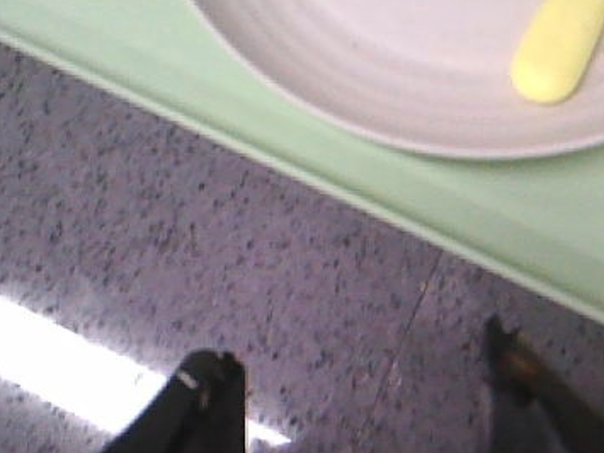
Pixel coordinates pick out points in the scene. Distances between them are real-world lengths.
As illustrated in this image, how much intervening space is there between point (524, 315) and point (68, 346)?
0.472 feet

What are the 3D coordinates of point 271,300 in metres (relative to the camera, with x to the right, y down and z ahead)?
(-0.010, 0.023, 0.269)

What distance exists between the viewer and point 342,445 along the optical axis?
0.259 m

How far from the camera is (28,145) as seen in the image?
0.286 m

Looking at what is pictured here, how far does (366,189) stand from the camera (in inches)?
10.52

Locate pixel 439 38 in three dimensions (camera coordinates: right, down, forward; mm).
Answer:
(46, -63, 277)

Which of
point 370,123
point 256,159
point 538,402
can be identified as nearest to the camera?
point 538,402

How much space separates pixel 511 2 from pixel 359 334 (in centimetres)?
12.2

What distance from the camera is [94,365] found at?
0.272 meters

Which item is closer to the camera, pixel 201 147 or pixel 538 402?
pixel 538 402

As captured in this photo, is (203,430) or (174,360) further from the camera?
(174,360)

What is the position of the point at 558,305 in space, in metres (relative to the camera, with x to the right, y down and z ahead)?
(0.080, 0.025, 0.260)

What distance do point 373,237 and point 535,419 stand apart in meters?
0.180

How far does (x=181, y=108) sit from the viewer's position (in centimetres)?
27.9

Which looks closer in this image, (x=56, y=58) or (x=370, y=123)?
(x=370, y=123)

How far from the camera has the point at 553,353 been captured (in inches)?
10.13

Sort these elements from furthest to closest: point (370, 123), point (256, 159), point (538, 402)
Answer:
point (256, 159), point (370, 123), point (538, 402)

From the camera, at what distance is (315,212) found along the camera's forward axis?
273mm

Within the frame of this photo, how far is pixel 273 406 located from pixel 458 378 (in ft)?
0.190

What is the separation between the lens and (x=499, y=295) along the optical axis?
0.262 metres

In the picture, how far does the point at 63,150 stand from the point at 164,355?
0.252ft

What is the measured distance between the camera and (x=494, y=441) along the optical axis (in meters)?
0.106

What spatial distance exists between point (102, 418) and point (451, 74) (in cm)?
15.6
